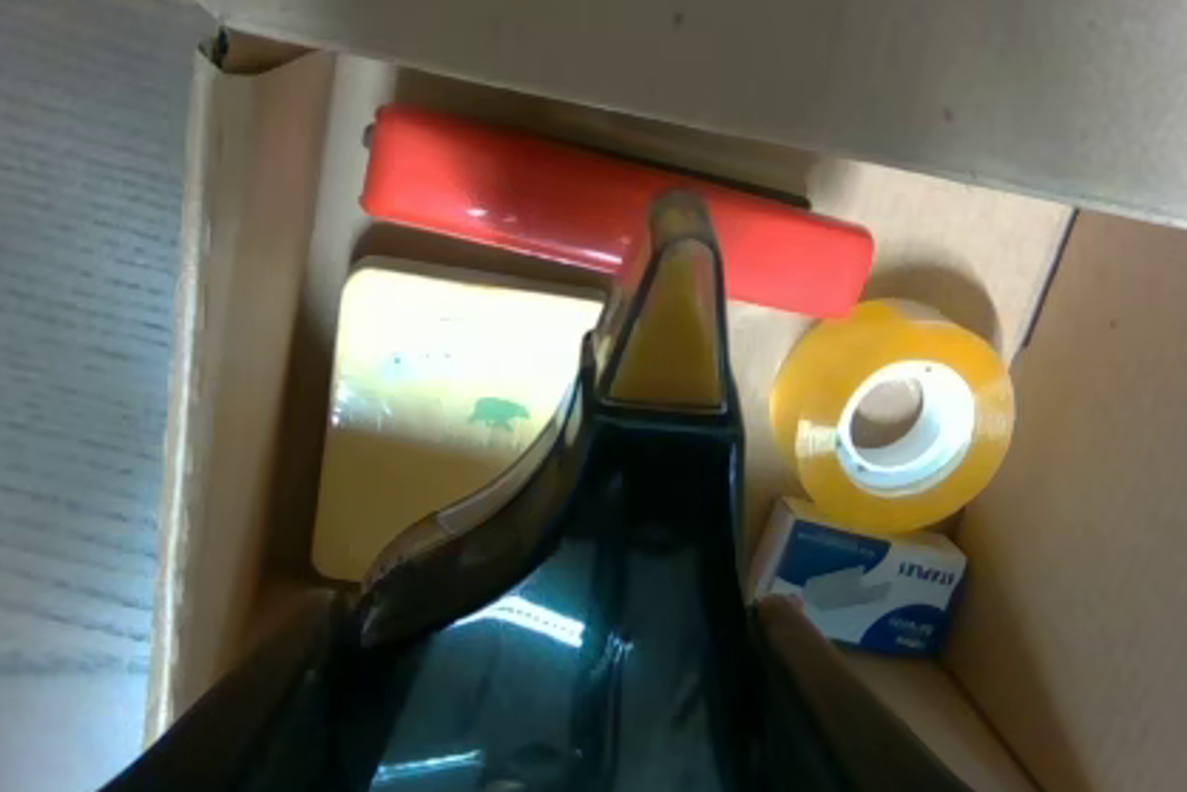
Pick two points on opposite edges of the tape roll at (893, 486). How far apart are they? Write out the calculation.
True span ≈ 5.4 cm
Edges: (800, 474), (993, 349)
Span in the image = √((993 − 800)² + (474 − 349)²) = 230 px
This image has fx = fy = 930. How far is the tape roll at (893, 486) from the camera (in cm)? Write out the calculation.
Distance = focal length × true span / span in the image = 930 × 5.4 / 230 = 21.8 cm
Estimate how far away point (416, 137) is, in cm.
17.6
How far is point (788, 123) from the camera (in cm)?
11.4
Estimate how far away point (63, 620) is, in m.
0.235
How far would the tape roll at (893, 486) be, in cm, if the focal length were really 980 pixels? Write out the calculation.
Distance = focal length × true span / span in the image = 980 × 5.4 / 230 = 23.0 cm
